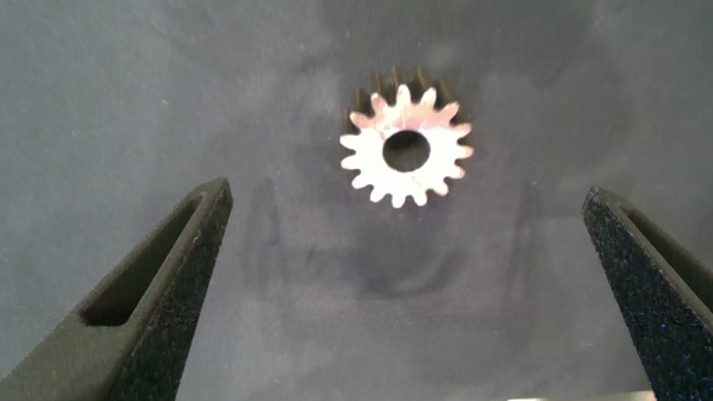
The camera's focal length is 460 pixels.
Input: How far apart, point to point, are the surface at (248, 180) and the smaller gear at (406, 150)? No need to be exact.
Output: 6 centimeters
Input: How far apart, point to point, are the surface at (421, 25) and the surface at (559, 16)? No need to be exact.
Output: 4 centimeters
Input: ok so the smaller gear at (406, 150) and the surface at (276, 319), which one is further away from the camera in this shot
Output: the surface at (276, 319)
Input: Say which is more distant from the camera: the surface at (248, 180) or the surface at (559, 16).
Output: the surface at (248, 180)
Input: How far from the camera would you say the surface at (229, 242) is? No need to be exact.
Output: 19 centimeters
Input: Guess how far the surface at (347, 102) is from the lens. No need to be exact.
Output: 16 centimeters
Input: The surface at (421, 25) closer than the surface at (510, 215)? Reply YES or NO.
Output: YES
